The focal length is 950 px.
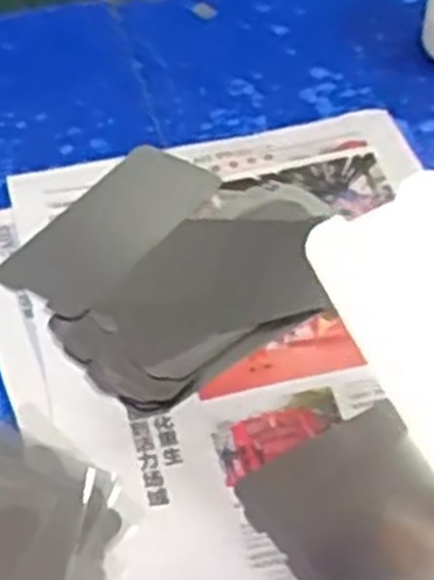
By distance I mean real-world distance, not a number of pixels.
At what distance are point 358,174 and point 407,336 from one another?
0.263 meters

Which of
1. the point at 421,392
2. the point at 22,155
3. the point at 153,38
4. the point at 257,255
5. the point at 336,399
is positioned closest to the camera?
the point at 421,392

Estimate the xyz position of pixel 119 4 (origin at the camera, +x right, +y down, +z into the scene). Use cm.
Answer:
(-7.9, -22.5, 79.0)

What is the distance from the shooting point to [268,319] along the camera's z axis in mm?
565

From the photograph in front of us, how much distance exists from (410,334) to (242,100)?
1.156ft

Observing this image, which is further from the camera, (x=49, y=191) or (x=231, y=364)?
(x=49, y=191)

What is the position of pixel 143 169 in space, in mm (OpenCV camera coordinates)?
(-50, -79, 649)

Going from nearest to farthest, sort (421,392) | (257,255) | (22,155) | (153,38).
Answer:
(421,392) < (257,255) < (22,155) < (153,38)

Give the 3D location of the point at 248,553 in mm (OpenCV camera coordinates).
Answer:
(16, 131, 462)

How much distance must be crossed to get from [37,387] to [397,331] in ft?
0.729

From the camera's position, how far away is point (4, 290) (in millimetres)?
587

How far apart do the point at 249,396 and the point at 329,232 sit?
6.03 inches

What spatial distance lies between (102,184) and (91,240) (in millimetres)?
47

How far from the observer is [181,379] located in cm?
53.5

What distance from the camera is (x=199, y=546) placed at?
18.22 inches

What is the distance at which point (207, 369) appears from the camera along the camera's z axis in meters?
0.539

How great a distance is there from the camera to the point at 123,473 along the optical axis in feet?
1.613

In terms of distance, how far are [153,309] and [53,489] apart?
0.420 feet

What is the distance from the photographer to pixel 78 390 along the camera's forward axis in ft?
1.739

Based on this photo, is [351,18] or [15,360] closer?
[15,360]

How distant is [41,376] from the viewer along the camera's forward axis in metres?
0.537

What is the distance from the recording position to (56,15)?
2.593ft

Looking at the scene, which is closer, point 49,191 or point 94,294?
point 94,294
